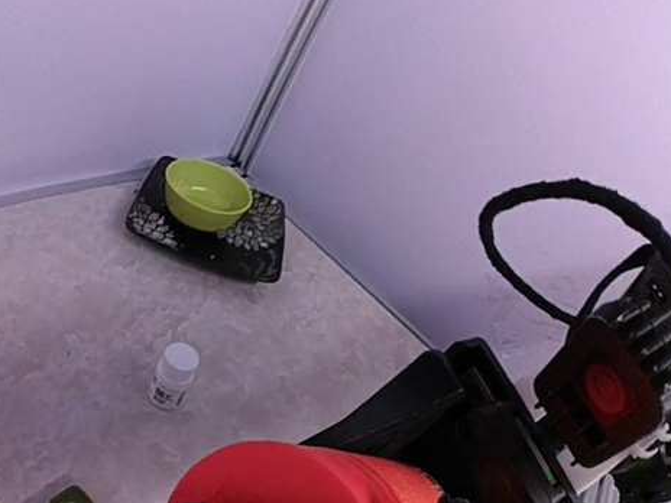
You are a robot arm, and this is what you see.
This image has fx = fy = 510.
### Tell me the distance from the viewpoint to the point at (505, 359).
70.6 cm

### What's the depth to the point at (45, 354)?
38.9 cm

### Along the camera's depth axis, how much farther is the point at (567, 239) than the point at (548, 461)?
45.9 cm

